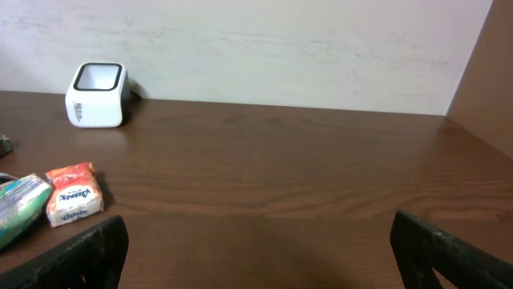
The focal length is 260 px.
> Would the teal packet at (26, 193) remain out ahead of the end effector after it moves 5.7 centimeters forward?
yes
> Would the snack bag at (75, 201) remain out ahead of the end effector after it moves 30 centimeters forward?
no
> The teal packet at (26, 193), left or right of the fingertips, and how much? (Unit: cm)
left by 23.0 centimeters
